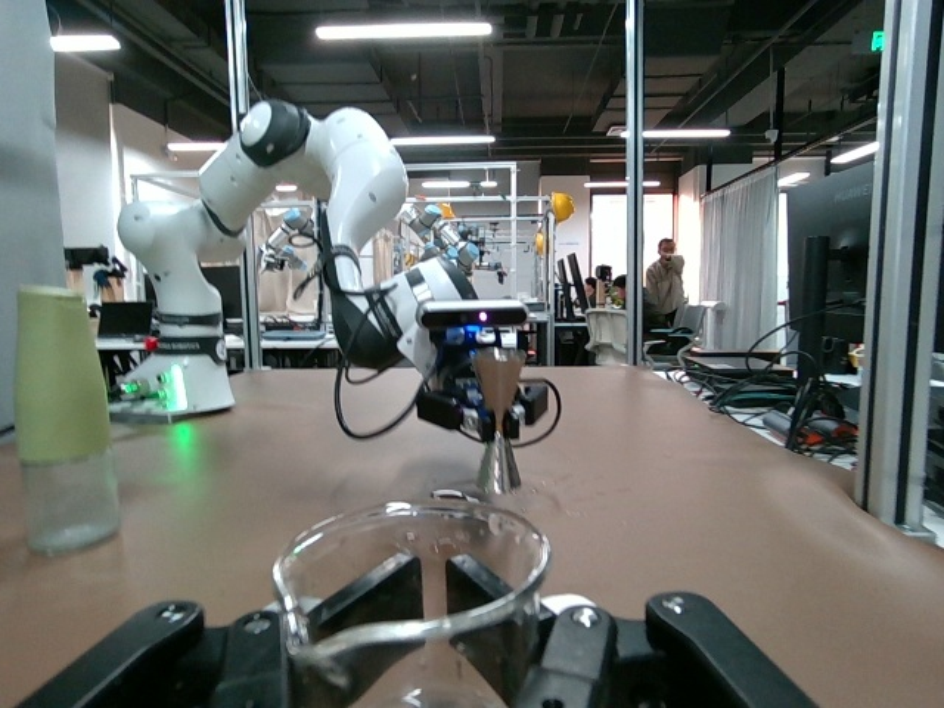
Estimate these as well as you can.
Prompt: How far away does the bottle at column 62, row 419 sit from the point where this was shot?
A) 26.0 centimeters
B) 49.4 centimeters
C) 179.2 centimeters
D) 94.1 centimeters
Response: B

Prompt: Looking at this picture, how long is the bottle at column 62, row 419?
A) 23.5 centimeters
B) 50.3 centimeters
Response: A

